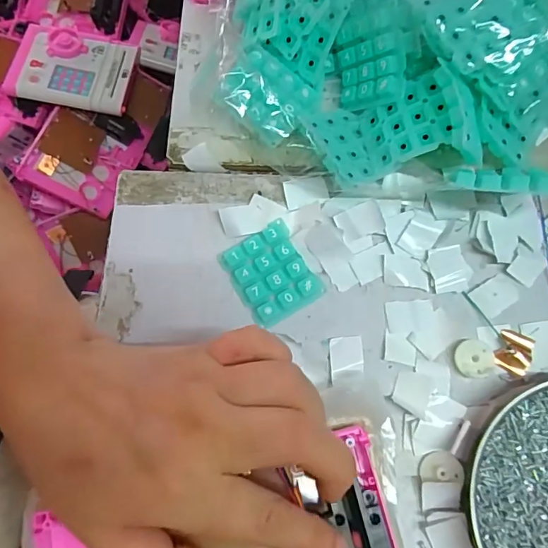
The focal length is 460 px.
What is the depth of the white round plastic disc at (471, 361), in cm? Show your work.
Edges: (453, 358), (494, 358)
True size ≈ 2.5 cm
Apparent size = 494 - 453 = 41 px
Distance from the camera = focal length * true size / apparent size = 460 * 2.5 / 41 = 28.0 cm
